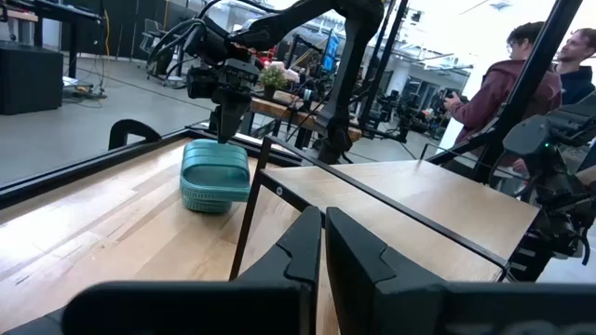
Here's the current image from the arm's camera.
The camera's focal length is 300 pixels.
From where this photo was taken, how far away is the table at pixel (428, 207)?
1. 237 millimetres
2. 344 millimetres
Answer:
2
Give the depth of the spot at (110, 215) relative to the camera.
1. 406 millimetres
2. 1289 millimetres
3. 597 millimetres
4. 877 millimetres
Answer:
1
The spot at (467, 207) is how far from the camera?
1. 206 millimetres
2. 381 millimetres
Answer:
2
Quick one: the spot at (271, 253) or the spot at (288, 115), which is farther out from the camera?
1. the spot at (271, 253)
2. the spot at (288, 115)
Answer:
2
I need the actual distance from the spot at (110, 215) to the spot at (467, 207), not the on-screen one.
1. 850 millimetres
2. 472 millimetres
Answer:
2
the spot at (147, 234) further than 700 millimetres from cam
1. Yes
2. No
Answer:
2
Does the spot at (81, 145) lie farther from the camera than the spot at (36, 35)?
1. No
2. Yes
Answer:
1
What's the 3D distance the table at pixel (428, 207) to the spot at (288, 115)?
1. 5733 millimetres
2. 3659 millimetres
3. 2335 millimetres
4. 1490 millimetres
Answer:
4
